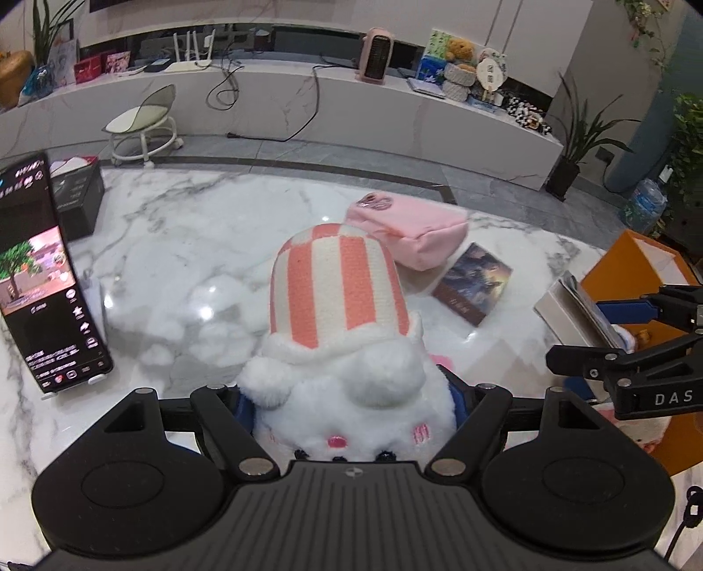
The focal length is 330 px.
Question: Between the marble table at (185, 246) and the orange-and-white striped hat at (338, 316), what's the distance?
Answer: about 26.5 cm

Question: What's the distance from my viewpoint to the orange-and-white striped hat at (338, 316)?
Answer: about 10.3 cm

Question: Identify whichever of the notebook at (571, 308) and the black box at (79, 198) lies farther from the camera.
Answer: the black box

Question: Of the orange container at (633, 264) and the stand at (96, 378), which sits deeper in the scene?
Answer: the orange container

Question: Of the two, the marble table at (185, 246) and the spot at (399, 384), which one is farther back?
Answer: the marble table at (185, 246)

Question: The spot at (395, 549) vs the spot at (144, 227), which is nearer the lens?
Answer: the spot at (395, 549)

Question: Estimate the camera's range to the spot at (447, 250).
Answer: about 29.4 cm

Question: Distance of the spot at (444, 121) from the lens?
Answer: about 123.6 cm

